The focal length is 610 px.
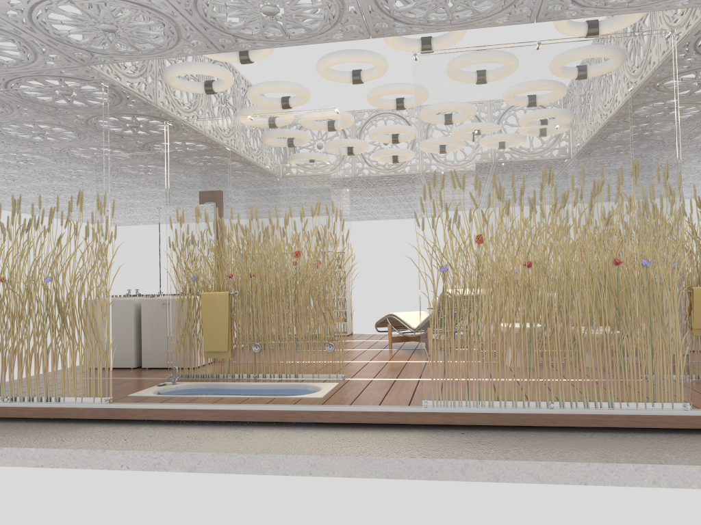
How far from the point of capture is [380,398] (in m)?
4.80

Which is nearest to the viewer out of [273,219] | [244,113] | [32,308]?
[32,308]

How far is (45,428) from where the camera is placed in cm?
475

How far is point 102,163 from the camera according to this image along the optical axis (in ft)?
16.0

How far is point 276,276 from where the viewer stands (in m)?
5.90

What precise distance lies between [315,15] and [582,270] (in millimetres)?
2584

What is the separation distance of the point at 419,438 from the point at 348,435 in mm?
506

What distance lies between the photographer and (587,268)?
13.8 ft

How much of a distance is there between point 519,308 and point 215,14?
2.95m

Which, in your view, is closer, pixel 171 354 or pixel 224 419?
pixel 224 419

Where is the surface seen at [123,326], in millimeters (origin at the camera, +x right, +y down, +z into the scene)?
(-2586, 729, 6918)

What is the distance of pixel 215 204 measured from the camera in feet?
19.8

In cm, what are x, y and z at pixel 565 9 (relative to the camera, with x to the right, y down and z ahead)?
(151, -177, 425)

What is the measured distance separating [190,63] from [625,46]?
3.86 meters

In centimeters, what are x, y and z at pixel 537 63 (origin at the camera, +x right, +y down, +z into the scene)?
(133, -141, 431)

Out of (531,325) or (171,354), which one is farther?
(171,354)

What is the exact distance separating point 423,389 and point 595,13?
2.95 meters

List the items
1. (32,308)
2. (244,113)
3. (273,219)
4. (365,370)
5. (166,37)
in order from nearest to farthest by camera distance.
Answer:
(166,37), (32,308), (273,219), (365,370), (244,113)

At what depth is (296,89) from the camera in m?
6.58

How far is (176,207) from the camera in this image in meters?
6.11

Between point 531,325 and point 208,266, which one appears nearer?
point 531,325

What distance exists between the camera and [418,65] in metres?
4.46

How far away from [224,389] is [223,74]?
3082 mm
